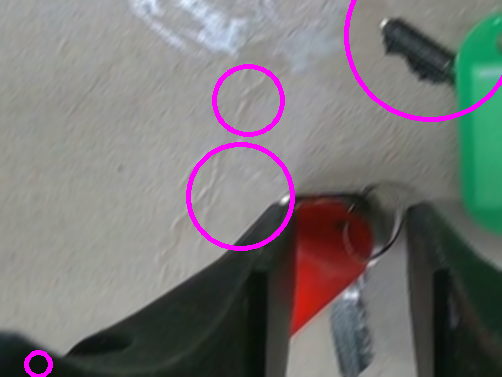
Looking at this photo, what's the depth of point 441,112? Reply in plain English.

Judging by eye, point 441,112 is 13.8 cm from the camera.

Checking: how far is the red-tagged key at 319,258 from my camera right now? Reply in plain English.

The depth of the red-tagged key at 319,258 is 14.9 cm.

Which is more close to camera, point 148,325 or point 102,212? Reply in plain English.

Between point 148,325 and point 102,212, the one closer to the camera is point 148,325.

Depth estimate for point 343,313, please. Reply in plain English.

The distance between the lens and point 343,313 is 16.5 cm.

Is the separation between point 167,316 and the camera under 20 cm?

yes

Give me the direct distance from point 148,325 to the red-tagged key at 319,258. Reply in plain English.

Measured in 3D, the distance from point 148,325 to the red-tagged key at 319,258 is 6.8 cm.

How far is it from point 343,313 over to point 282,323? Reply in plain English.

The Euclidean distance from point 343,313 to point 282,323 measures 5.4 cm.

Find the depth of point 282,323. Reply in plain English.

Point 282,323 appears at a camera distance of 11.5 cm.

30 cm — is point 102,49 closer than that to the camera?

yes

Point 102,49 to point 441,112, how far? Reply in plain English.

The straight-line distance between point 102,49 and point 441,112 is 7.5 cm.

